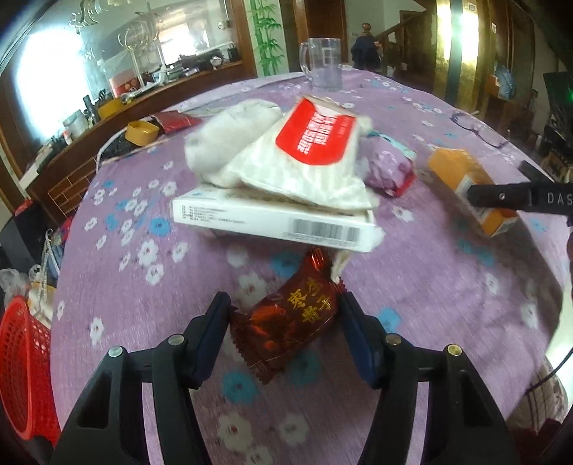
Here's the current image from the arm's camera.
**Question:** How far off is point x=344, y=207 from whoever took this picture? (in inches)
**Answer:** 4.1 inches

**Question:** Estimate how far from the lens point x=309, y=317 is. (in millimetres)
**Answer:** 104 millimetres

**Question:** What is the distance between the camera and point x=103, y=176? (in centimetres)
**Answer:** 33.2 centimetres

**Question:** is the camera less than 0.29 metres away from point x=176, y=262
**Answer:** Yes

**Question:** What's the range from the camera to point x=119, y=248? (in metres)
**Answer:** 0.203 metres

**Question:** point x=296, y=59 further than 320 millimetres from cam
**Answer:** Yes

